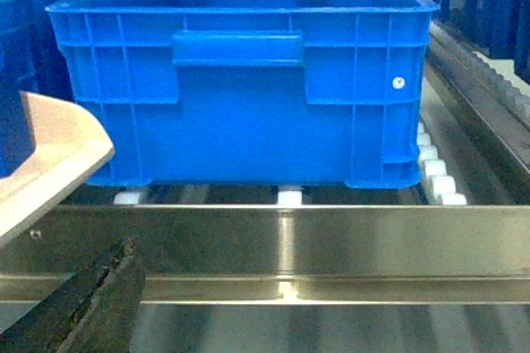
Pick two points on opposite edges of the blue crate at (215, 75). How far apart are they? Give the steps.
True span ≈ 29.7 cm
Edge pixels: (71, 74), (421, 77)
Apparent span = √((421 − 71)² + (77 − 74)²) = 350 px
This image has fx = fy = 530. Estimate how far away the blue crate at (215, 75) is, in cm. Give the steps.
Depth = focal length × true span ÷ apparent span = 530 × 29.7 ÷ 350 = 45.0 cm
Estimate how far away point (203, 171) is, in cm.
48.3
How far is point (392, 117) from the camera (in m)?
0.460
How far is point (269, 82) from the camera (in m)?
0.443
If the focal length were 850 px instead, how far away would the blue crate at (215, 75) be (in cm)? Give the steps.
Depth = focal length × true span ÷ apparent span = 850 × 29.7 ÷ 350 = 72.1 cm
